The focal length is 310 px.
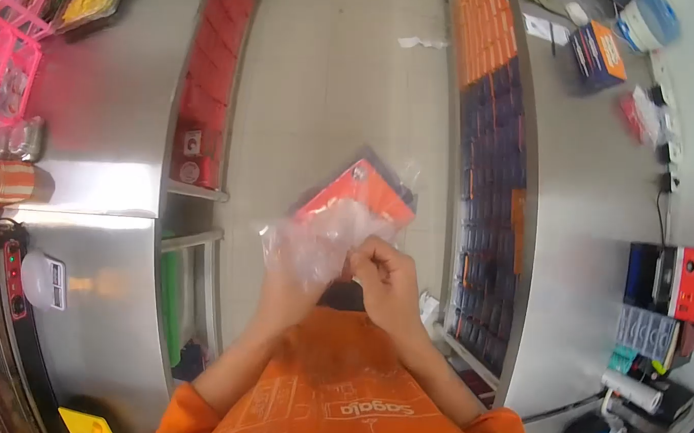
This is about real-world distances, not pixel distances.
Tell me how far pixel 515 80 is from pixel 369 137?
76.9 cm

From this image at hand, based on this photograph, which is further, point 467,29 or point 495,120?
point 467,29

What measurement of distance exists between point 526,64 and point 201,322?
1.522m

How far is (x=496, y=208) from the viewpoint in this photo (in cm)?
100.5

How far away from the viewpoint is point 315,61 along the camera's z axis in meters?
1.481

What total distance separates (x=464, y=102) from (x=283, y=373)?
1.335m

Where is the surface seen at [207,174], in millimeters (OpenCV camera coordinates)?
(-537, -167, 1117)

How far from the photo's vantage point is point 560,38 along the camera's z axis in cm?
67.4

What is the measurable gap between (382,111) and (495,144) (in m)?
0.667

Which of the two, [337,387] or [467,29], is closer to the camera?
[337,387]

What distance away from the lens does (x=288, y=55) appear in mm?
1492

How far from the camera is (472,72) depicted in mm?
1219

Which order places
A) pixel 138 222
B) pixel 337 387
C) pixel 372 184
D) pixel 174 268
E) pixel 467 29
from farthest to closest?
pixel 467 29, pixel 174 268, pixel 138 222, pixel 372 184, pixel 337 387

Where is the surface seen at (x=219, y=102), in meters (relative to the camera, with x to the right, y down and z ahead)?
(-0.500, -0.453, 1.098)

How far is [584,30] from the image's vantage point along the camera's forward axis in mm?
600

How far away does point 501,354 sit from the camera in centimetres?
85.8

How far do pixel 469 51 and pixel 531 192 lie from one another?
0.924 metres

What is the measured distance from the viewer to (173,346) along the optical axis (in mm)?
901

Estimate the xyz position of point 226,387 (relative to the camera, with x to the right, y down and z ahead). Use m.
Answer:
(-0.143, 0.200, 0.308)

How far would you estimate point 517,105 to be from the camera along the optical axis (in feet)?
2.875

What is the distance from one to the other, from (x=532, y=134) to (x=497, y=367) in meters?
0.731

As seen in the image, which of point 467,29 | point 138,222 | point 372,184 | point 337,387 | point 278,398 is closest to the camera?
point 278,398
